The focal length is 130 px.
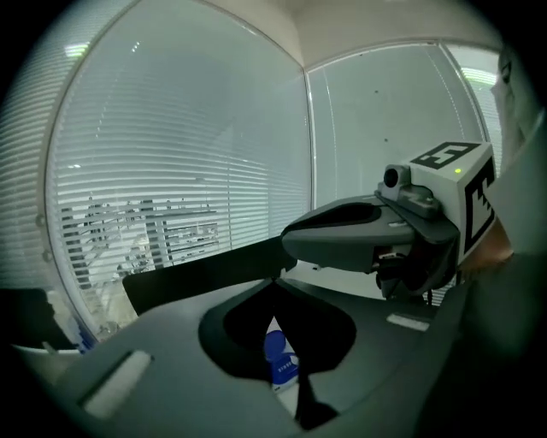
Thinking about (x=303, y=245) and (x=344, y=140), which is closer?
(x=303, y=245)

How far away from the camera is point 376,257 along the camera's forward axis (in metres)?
0.067

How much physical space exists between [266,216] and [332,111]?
0.833 metres

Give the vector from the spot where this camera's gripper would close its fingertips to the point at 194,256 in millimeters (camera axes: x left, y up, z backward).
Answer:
(256, -67, -243)

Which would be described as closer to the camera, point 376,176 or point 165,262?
point 165,262

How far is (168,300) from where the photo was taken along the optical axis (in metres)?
0.276

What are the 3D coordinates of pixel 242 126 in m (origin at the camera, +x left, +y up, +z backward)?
(0.123, 0.349, -0.425)

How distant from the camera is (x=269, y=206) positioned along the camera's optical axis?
57.9cm

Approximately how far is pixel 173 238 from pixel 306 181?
74.9cm

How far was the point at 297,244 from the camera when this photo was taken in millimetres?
92

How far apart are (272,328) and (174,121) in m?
0.712

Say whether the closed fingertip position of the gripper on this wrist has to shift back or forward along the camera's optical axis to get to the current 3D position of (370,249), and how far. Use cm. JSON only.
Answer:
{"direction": "back", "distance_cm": 4.6}

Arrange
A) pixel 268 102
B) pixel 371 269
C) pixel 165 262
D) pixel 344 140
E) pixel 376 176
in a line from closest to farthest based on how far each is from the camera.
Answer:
pixel 371 269 → pixel 165 262 → pixel 268 102 → pixel 376 176 → pixel 344 140

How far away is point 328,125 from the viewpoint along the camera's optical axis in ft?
2.357

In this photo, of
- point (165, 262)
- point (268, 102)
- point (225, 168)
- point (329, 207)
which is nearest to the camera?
point (329, 207)

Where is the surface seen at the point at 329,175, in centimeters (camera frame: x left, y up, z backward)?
(-35.8, 27.1, -78.3)

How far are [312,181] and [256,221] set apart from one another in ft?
1.726

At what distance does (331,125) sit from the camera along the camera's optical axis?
0.708m

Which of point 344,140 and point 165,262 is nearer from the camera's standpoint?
point 165,262

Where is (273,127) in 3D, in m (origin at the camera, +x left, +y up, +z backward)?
(0.003, 0.432, -0.543)

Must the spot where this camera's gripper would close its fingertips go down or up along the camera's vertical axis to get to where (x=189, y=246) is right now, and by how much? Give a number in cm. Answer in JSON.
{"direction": "down", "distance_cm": 3.6}

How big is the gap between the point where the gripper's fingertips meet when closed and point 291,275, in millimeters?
631

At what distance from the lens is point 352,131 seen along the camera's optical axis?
629 millimetres

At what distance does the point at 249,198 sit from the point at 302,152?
1.592ft

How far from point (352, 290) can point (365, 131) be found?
872mm

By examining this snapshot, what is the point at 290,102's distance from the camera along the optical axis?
1.999 ft

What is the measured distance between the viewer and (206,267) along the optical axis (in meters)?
0.372
